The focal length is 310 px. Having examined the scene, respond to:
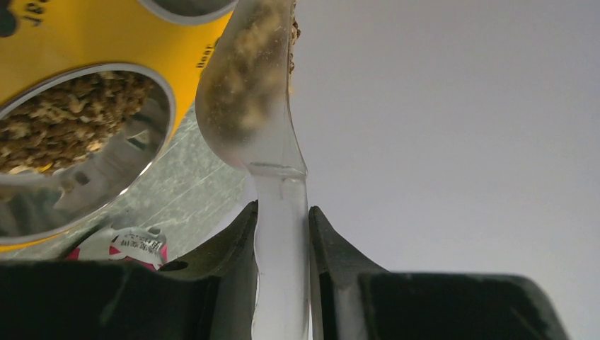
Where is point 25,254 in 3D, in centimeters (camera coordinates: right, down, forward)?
(-24.9, 7.5, 27.4)

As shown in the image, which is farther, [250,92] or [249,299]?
[250,92]

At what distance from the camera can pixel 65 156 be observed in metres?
0.208

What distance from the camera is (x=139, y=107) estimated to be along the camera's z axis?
9.20 inches

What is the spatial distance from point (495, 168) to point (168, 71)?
0.378 meters

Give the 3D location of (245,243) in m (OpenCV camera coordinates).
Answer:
(-0.016, 0.022, 0.093)

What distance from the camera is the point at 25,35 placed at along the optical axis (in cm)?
11.9

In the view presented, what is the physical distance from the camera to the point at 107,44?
0.152 metres

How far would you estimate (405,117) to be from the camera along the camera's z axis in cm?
40.0

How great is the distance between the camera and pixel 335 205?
0.628 metres

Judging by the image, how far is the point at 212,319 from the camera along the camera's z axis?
0.059 meters

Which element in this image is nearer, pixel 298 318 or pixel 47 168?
pixel 298 318

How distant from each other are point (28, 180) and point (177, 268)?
0.686 ft

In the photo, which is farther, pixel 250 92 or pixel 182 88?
pixel 182 88

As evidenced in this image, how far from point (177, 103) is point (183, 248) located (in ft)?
1.871

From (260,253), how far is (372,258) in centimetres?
60.4

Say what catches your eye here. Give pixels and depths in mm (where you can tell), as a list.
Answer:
- clear plastic scoop [247, 92]
- yellow plastic double bowl [92, 32]: 141 mm

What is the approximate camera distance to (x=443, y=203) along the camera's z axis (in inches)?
18.13
